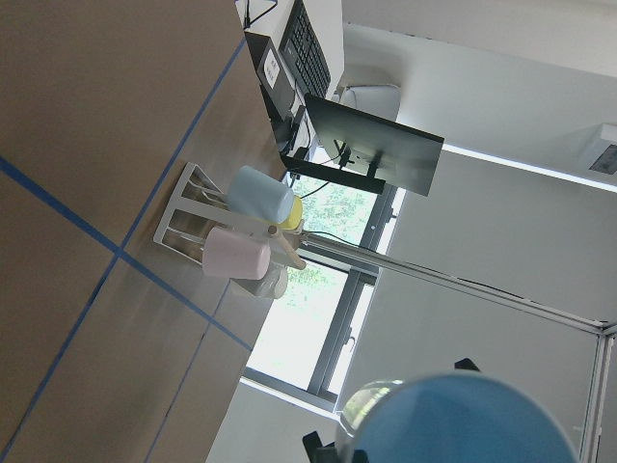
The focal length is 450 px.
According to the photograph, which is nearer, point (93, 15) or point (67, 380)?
point (93, 15)

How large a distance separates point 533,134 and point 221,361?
2191mm

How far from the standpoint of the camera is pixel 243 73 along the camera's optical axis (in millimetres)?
761

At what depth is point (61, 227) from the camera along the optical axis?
483 millimetres

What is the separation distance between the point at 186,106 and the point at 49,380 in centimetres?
39.5

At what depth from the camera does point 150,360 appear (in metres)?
0.76

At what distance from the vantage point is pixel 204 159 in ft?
2.38

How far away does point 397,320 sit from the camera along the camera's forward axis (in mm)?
2512

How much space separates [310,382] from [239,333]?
1.59 meters

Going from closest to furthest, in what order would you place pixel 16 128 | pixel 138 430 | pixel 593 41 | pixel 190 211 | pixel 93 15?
pixel 16 128 < pixel 93 15 < pixel 190 211 < pixel 138 430 < pixel 593 41

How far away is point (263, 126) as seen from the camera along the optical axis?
2.991 feet

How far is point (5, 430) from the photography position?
0.49 metres

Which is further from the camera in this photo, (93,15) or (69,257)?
(69,257)

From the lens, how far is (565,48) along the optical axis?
2012mm

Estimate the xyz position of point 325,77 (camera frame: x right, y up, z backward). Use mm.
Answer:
(53, 507, -1454)

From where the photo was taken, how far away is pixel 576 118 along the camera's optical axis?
2.25 m

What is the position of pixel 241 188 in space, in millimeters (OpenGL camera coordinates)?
(-101, 68, -670)

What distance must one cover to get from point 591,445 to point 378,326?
1447 millimetres

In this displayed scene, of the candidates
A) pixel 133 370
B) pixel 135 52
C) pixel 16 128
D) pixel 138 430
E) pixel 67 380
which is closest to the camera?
pixel 16 128

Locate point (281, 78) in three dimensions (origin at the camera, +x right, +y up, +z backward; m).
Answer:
(-0.063, 0.350, -1.009)

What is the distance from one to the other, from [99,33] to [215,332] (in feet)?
2.25

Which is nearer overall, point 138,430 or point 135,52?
point 135,52

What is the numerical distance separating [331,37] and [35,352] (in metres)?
1.28
